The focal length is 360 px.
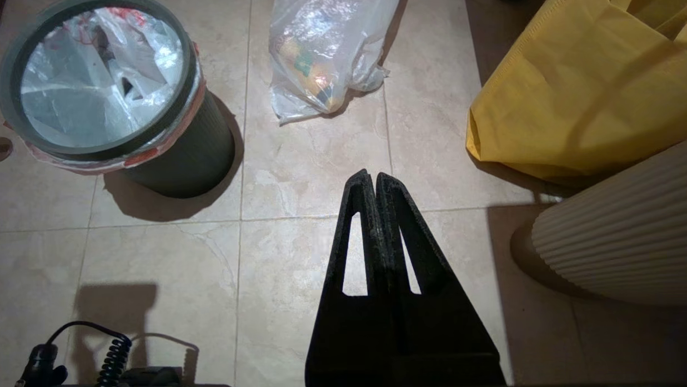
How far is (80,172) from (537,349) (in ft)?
2.535

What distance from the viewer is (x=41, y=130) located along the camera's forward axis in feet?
1.631

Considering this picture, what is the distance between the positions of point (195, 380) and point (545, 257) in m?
0.626

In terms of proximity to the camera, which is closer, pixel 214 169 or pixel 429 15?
pixel 214 169

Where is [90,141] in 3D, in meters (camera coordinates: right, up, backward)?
(-0.366, 0.075, -0.521)

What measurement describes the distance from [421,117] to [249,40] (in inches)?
16.98

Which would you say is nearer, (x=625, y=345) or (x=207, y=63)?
(x=625, y=345)

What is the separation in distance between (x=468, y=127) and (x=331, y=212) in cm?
33.0

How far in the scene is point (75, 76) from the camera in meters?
0.546

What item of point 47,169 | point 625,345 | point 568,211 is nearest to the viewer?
point 568,211

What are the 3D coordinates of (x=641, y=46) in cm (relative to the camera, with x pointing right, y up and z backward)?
(33.3, 16.4, -39.6)

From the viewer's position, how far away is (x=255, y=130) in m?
0.763

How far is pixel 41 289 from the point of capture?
0.677 m

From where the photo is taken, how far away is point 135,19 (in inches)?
21.08

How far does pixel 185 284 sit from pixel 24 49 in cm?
43.4

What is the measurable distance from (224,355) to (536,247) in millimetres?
565

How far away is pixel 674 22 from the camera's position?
1.464 ft

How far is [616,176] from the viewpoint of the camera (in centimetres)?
44.9

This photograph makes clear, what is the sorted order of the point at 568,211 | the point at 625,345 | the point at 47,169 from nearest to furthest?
the point at 568,211
the point at 625,345
the point at 47,169

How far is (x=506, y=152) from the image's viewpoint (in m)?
0.634

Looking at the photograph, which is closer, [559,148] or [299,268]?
[559,148]

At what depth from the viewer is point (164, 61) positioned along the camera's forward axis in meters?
0.539

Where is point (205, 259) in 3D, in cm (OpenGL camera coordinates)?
(-26.3, -12.5, -68.3)
